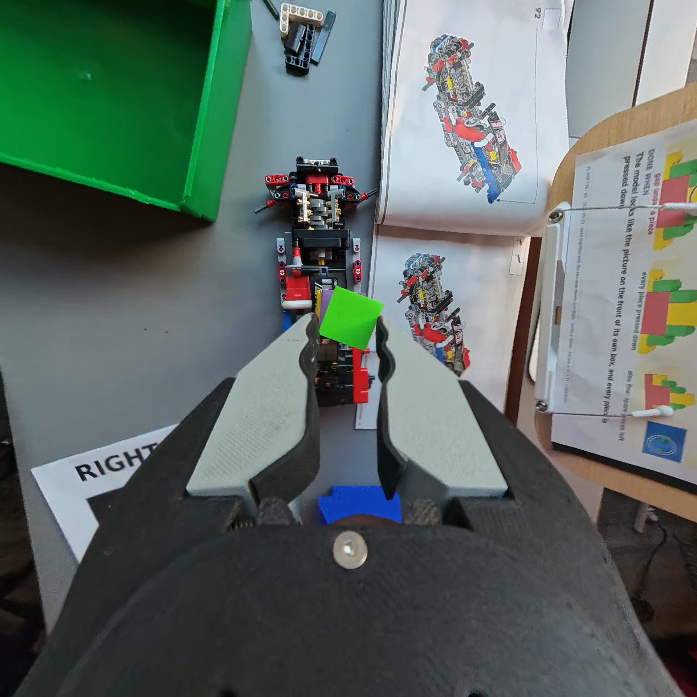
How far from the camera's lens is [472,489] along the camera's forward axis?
0.208ft

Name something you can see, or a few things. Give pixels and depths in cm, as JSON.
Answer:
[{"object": "grey table", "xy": [132, 301], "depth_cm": 30.9}, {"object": "printed sheet", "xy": [622, 282], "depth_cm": 25.7}, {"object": "open instruction booklet", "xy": [464, 151], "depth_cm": 29.6}, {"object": "open green box", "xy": [113, 94], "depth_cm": 27.4}, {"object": "blue block", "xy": [358, 503], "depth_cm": 34.0}, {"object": "bright green cube", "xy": [349, 320], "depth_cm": 14.5}]

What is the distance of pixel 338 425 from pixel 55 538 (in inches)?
13.80

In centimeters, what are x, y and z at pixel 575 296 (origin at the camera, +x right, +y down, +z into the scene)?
(21.9, -5.0, 28.2)

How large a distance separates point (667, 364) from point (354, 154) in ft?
1.144

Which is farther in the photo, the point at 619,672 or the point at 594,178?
the point at 594,178

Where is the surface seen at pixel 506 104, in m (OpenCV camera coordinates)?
(0.163, -0.253, 0.302)

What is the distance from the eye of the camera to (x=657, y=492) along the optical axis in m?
0.264

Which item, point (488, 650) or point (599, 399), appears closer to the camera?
point (488, 650)

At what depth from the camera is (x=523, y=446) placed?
0.073m

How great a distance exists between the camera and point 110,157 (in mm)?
283

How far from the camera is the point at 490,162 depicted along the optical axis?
297 mm

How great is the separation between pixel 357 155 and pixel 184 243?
0.678 ft

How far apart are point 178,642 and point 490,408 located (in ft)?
0.267

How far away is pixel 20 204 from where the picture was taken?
0.282m

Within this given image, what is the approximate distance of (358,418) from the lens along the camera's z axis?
1.194 ft

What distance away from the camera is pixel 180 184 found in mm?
295

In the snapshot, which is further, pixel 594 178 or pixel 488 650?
pixel 594 178
